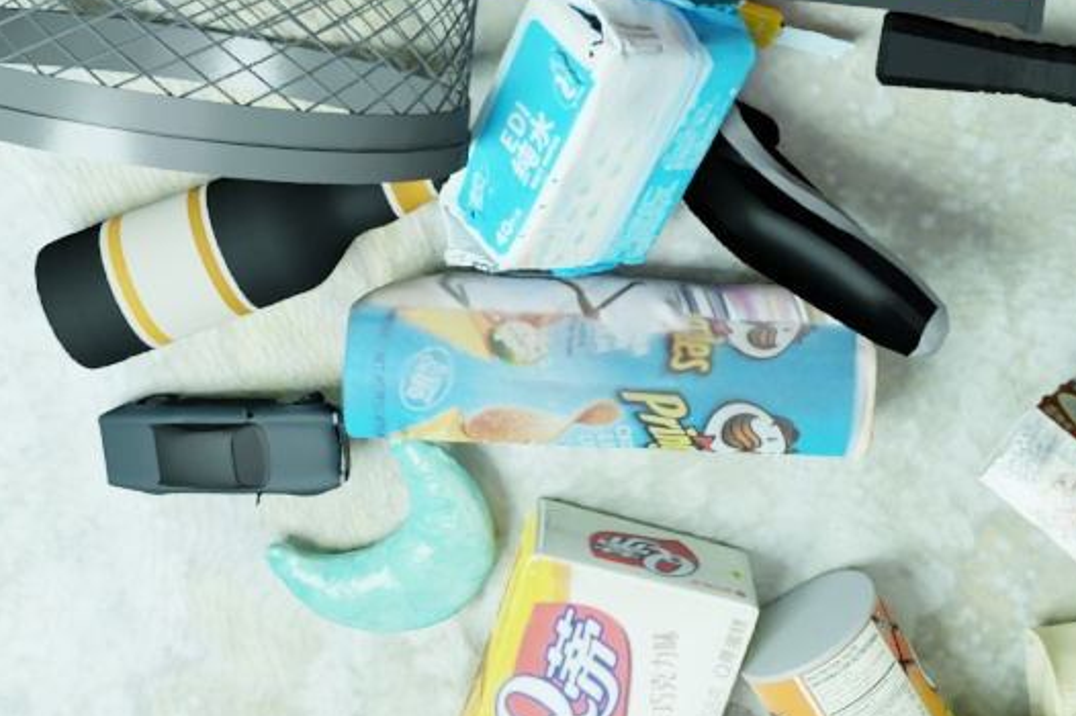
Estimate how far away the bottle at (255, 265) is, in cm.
80.3
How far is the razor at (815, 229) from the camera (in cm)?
80.6
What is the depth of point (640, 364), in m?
0.789
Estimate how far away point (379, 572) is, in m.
0.842
